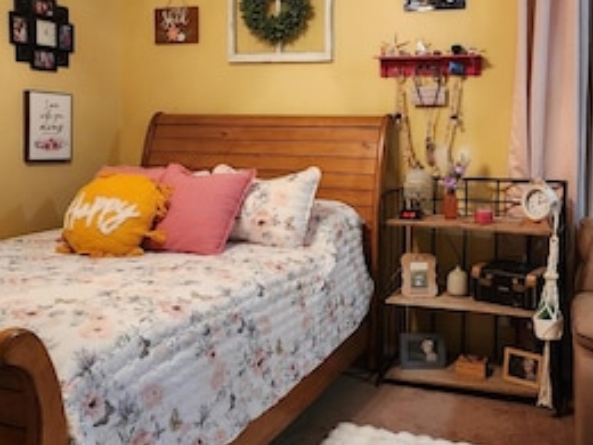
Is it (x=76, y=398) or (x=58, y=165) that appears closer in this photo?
(x=76, y=398)

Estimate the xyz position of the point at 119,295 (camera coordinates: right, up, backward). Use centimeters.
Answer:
(-51, -21, -187)

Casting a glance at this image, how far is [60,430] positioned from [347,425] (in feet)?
5.06

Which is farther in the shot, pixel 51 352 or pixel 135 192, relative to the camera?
pixel 135 192

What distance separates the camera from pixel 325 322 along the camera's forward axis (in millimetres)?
2553

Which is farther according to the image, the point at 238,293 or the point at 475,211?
the point at 475,211

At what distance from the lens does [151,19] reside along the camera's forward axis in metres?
3.79

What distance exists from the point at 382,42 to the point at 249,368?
2.00m

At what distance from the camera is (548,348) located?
8.50ft

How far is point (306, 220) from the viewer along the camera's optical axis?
2717 mm

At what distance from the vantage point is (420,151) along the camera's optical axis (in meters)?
3.17

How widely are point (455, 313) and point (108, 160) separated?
2.46 meters

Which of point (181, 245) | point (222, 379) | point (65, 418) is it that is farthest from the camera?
point (181, 245)

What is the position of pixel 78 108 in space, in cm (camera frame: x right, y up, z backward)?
(-129, 73, -370)

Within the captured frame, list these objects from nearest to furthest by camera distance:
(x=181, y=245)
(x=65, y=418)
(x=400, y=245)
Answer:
(x=65, y=418) < (x=181, y=245) < (x=400, y=245)

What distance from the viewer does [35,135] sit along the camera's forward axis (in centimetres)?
343

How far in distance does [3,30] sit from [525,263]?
3.00 metres

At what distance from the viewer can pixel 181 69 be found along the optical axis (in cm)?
376

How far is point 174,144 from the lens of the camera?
3.66 m

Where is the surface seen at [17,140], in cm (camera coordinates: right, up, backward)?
(-148, 48, -336)

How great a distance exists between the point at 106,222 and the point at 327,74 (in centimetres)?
151

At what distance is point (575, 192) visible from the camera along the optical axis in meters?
2.72

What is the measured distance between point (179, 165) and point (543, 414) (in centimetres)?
227
